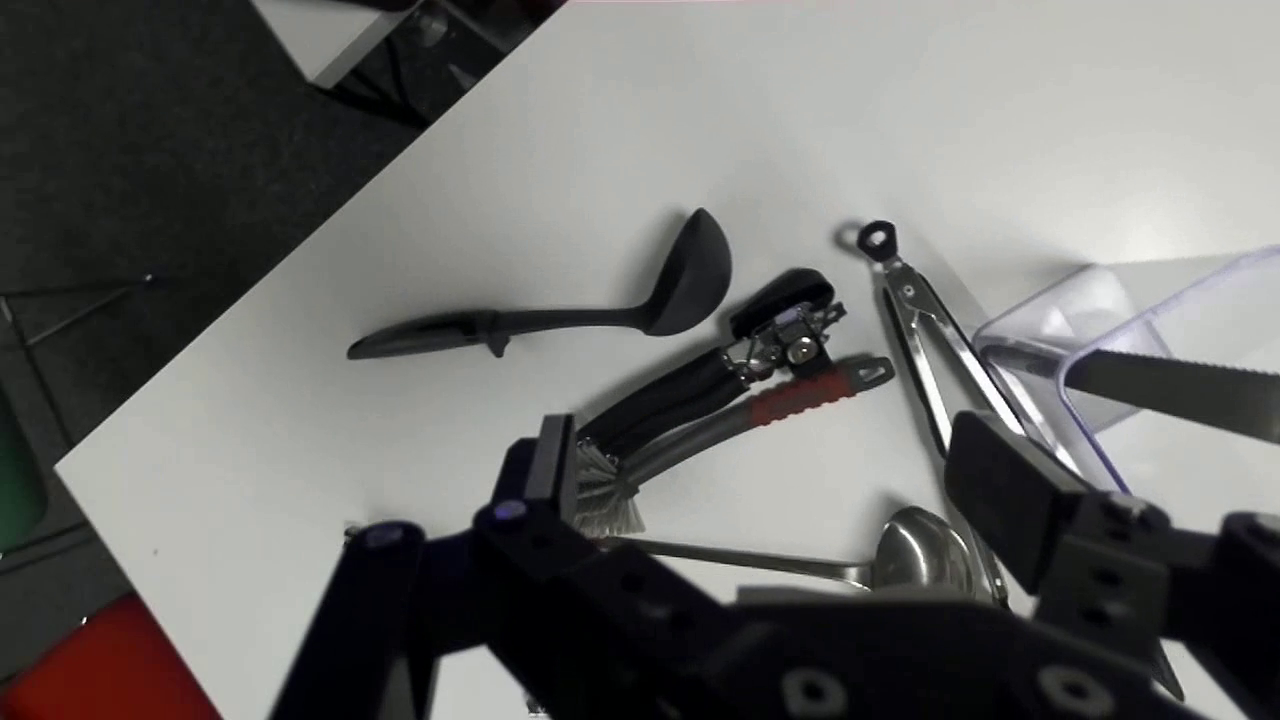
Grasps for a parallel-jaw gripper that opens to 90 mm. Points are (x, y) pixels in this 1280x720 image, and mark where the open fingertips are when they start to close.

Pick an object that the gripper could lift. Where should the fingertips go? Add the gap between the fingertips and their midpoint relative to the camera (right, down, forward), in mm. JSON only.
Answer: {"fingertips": [[656, 258], [750, 312]], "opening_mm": 69, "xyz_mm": [46, -46, 431]}

